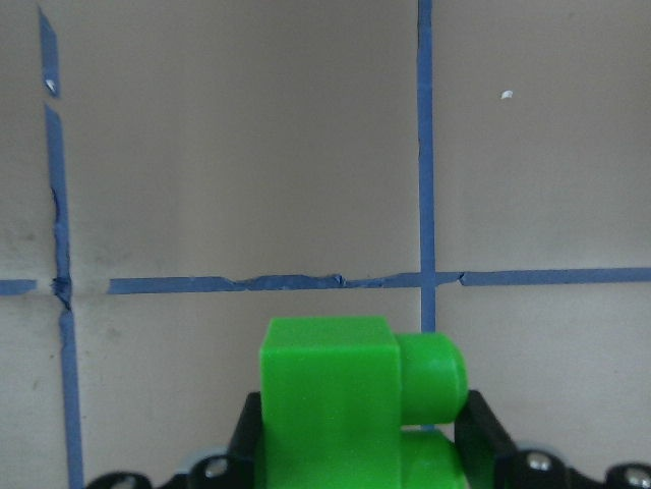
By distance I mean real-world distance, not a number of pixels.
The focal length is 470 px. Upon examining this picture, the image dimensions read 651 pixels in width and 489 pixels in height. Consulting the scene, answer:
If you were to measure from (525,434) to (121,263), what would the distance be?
30.4 centimetres

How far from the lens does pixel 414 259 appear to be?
32.3 cm

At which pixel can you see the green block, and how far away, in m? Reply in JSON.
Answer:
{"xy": [335, 406], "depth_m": 0.129}

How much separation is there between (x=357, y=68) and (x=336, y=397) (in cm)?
24.1

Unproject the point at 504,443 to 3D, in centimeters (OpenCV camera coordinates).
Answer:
(4.4, 5.0, 11.9)

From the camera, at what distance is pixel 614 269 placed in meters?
0.33

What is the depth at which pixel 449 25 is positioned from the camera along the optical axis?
0.31 m

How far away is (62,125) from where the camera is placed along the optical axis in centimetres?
30.2

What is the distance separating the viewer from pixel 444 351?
0.14 meters

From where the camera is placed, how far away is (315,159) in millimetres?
314

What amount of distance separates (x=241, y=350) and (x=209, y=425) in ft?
0.18

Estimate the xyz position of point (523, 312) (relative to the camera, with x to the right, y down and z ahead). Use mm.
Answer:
(137, 47, 331)

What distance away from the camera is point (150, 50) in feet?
0.99

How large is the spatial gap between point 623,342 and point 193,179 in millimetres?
321

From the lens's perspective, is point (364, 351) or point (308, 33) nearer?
point (364, 351)

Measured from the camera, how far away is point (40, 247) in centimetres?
30.6

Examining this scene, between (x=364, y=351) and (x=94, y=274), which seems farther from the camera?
(x=94, y=274)

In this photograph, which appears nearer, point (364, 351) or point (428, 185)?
point (364, 351)
